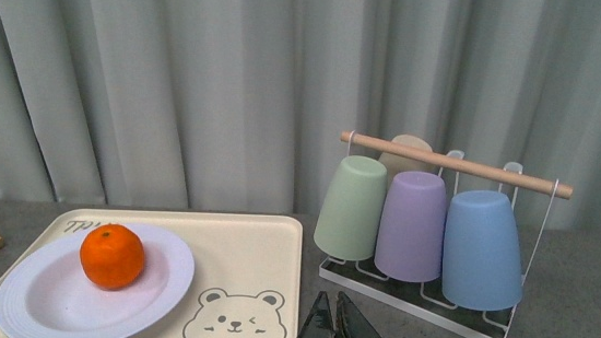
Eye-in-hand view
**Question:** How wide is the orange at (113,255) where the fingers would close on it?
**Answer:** Looks like 72 millimetres.

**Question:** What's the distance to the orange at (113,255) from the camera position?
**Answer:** Its depth is about 506 millimetres.

